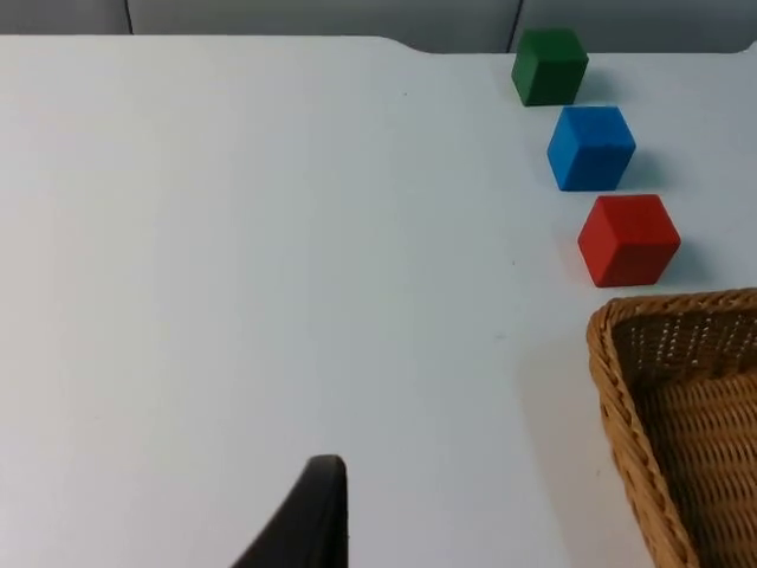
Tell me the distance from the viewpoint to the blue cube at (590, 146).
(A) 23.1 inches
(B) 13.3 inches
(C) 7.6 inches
(A)
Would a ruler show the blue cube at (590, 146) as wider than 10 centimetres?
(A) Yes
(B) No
(B)
